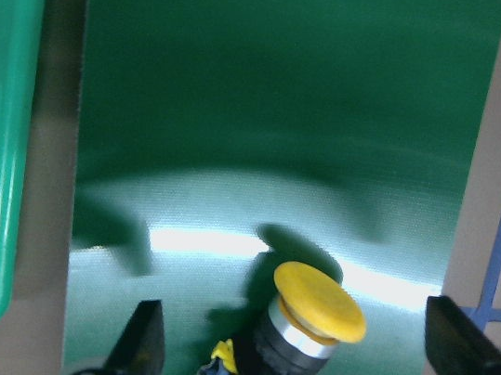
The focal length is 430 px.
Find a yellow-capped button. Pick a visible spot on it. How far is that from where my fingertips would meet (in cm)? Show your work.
Where the fingertips would meet: pixel (291, 307), depth ≈ 16.0 cm
Yellow-capped button: pixel (318, 303), depth ≈ 15.9 cm
Ahead = object depth - fingertip depth = 15.9 - 16.0 = -0.1 cm
Right of the fingertips ≈ 1.0 cm
Down from the fingertips ≈ -0.2 cm
Total distance = √(ahead² + right² + down²) = √((-0.1)² + 1.0² + (-0.2)²) = 1.0 cm
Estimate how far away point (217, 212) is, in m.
0.163
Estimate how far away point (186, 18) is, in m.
0.148
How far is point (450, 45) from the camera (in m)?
0.162
